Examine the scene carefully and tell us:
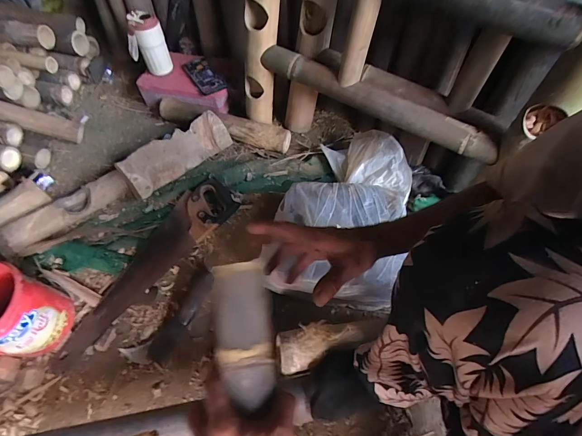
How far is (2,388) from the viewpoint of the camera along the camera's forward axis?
0.587m

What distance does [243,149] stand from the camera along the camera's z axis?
927 mm

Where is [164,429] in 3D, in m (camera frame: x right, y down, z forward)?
(-0.182, 0.307, 0.471)

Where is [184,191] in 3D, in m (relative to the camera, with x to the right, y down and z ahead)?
(-0.268, -0.066, 0.823)

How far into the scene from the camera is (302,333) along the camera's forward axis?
0.565 m

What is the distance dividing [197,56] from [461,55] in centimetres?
74.2

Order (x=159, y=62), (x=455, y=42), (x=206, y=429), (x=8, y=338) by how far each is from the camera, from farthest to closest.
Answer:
(x=159, y=62), (x=455, y=42), (x=8, y=338), (x=206, y=429)

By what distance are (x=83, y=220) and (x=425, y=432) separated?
856 millimetres

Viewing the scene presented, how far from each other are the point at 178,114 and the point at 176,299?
51.4 cm

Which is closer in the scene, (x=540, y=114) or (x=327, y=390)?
(x=327, y=390)

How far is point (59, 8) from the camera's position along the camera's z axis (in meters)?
1.125

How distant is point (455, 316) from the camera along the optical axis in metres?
0.186

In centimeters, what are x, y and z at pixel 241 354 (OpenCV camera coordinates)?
(-4.8, 13.5, 32.1)

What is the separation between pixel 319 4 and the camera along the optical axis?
732 mm

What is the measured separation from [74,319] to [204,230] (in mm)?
314

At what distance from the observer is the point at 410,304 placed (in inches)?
8.56

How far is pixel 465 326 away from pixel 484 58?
2.168ft

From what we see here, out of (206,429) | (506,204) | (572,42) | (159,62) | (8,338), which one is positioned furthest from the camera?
(159,62)

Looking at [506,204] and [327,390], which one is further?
[327,390]

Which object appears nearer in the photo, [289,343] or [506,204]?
[506,204]

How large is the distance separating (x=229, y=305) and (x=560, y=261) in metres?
0.266

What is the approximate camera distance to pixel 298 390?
0.512 metres

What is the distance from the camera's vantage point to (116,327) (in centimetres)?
65.6
